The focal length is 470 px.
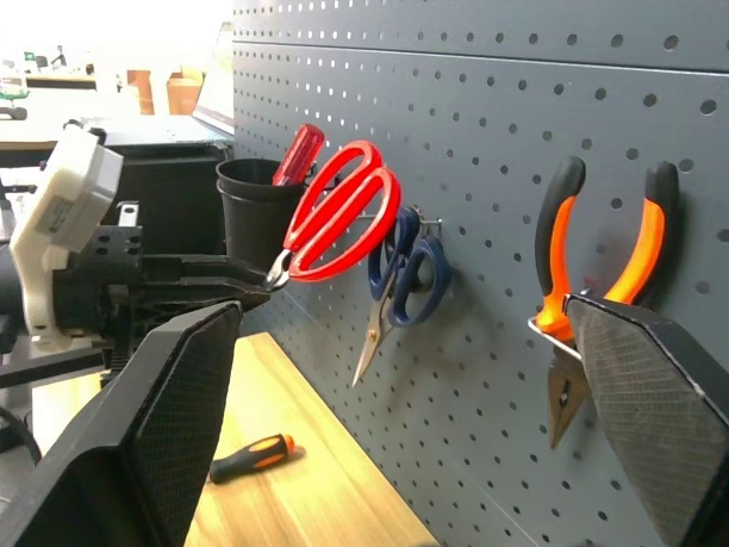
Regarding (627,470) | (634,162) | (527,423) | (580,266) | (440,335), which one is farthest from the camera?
(440,335)

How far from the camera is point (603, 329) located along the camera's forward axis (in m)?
0.091

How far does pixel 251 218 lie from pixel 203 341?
0.343m

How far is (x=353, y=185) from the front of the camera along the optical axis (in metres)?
0.258

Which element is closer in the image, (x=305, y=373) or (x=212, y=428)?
(x=212, y=428)

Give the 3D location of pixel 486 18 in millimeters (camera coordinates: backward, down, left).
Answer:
(-264, -145, -69)

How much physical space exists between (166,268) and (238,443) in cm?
30.2

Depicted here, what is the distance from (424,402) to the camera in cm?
38.0

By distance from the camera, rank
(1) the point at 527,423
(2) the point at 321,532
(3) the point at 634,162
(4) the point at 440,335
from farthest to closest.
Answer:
(2) the point at 321,532
(4) the point at 440,335
(1) the point at 527,423
(3) the point at 634,162

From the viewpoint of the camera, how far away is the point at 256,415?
20.94 inches

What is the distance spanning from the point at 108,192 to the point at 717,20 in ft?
0.824

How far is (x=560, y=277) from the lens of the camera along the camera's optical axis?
219mm

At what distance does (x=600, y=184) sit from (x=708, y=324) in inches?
3.06

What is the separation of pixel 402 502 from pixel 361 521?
0.144 feet

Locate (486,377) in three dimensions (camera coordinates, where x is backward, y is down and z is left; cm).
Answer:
(-31.4, 7.0, -8.2)

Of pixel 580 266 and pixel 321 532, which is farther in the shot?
pixel 321 532

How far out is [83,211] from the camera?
196 mm

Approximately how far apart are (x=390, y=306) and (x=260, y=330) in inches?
17.34

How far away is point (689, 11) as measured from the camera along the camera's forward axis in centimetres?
18.4

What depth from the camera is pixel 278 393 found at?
0.570m

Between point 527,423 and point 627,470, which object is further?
point 527,423

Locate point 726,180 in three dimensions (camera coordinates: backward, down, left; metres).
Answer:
(-0.185, -0.037, -0.144)

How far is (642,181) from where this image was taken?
0.211m
